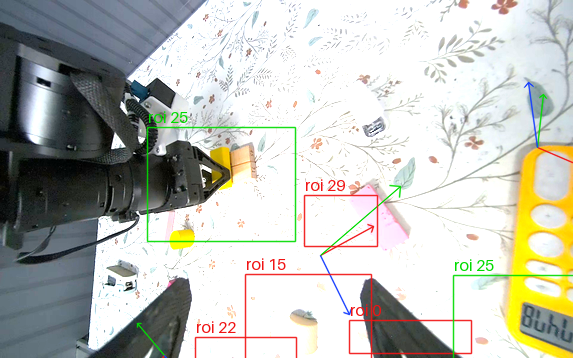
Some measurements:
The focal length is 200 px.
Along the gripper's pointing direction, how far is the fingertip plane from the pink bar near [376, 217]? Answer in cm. ~10.2 cm
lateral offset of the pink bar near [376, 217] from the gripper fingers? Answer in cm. right: 10.5 cm
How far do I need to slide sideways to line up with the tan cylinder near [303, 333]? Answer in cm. right: 3.3 cm
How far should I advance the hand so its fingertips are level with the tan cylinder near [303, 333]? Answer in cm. ~6.6 cm
